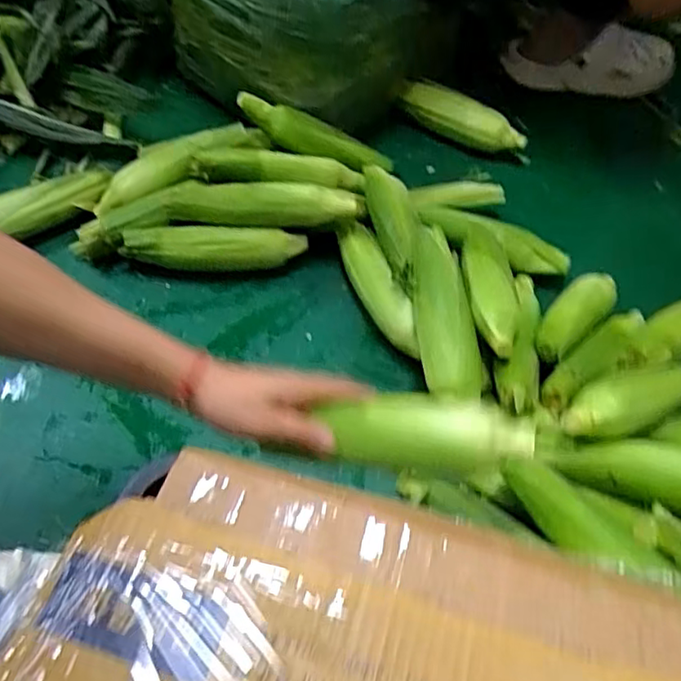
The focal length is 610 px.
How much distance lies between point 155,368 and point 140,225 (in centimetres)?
37.3

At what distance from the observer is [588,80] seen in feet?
3.379

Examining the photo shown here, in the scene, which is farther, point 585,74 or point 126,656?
point 585,74

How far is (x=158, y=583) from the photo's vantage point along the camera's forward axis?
0.955 ft

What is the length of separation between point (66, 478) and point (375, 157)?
0.552 metres

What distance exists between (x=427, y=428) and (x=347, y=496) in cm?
14.1

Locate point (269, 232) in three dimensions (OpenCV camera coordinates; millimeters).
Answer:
(-88, -133, 753)

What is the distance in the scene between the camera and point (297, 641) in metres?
0.282

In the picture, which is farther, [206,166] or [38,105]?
[38,105]

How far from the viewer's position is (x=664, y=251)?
3.815 ft

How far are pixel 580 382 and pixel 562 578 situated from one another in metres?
0.328

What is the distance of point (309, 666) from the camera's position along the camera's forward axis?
0.277 meters

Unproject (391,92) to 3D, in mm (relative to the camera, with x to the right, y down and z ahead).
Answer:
(80, -387, 959)

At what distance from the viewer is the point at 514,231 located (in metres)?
0.776

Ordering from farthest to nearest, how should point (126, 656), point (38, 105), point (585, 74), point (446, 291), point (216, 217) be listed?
point (585, 74)
point (38, 105)
point (216, 217)
point (446, 291)
point (126, 656)

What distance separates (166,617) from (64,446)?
41.2cm

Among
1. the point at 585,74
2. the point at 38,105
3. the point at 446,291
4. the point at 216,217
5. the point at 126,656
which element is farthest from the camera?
the point at 585,74

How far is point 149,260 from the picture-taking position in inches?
29.46

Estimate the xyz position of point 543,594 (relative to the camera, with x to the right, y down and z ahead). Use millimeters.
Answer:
(99, 124, 300)

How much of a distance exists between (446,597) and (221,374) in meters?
0.235

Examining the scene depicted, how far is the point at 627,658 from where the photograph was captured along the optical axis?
0.927 ft

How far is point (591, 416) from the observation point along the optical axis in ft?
1.858

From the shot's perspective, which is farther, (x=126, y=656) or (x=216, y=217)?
(x=216, y=217)
